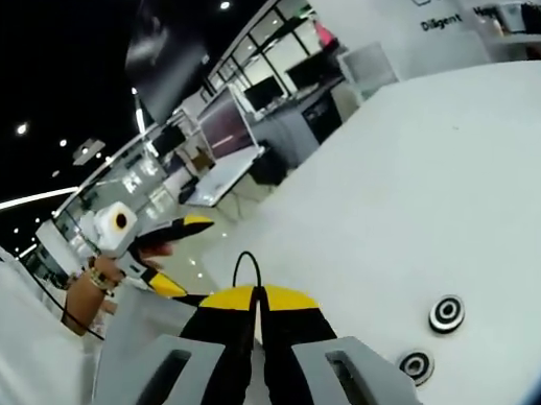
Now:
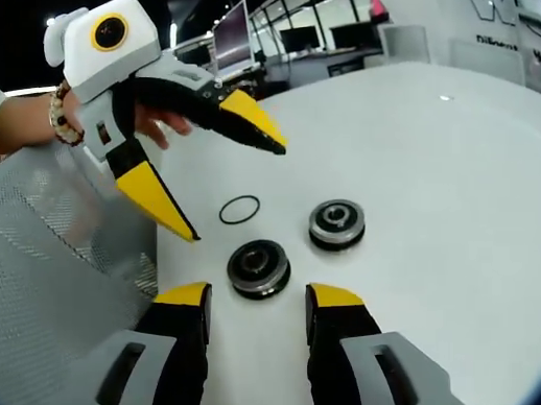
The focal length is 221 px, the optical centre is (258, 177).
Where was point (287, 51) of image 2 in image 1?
[256, 109]
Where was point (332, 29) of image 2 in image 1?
[288, 71]
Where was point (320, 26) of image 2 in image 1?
[276, 73]
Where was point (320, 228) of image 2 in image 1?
[440, 322]
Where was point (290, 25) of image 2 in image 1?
[248, 81]
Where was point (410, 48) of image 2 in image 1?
[372, 68]
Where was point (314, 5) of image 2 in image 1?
[262, 52]
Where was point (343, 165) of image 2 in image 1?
[417, 255]
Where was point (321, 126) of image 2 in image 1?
[370, 213]
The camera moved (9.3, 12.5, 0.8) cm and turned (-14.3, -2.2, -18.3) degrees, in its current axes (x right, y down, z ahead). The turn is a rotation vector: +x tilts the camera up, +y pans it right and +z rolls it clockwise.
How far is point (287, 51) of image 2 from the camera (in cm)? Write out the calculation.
Match in image 1: (256, 109)
Lens distortion: too large to triangulate
Depth by eye ≈ 246.3 cm
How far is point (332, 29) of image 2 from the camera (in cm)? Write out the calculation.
Match in image 1: (288, 71)
Lens distortion: too large to triangulate
Depth by eye ≈ 303.8 cm
